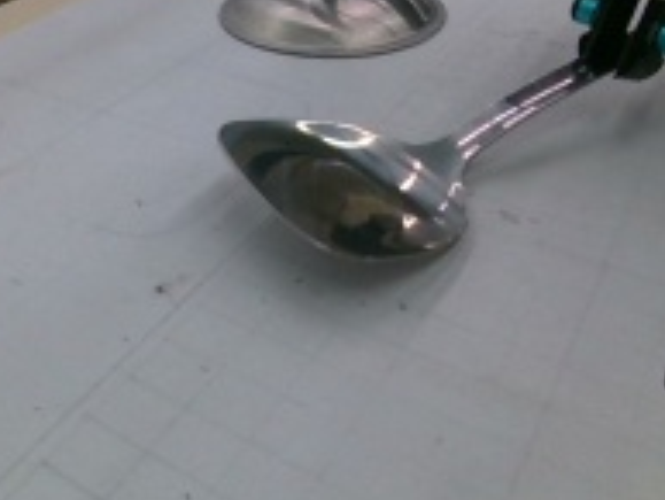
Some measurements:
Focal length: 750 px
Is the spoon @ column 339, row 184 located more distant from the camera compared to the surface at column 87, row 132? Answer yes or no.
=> no
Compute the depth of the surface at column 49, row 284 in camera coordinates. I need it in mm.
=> 278
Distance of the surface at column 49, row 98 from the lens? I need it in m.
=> 0.393
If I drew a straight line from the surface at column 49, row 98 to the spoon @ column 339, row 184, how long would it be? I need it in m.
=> 0.204
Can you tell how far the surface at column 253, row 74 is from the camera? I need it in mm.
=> 423
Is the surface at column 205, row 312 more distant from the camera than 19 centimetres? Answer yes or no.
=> yes
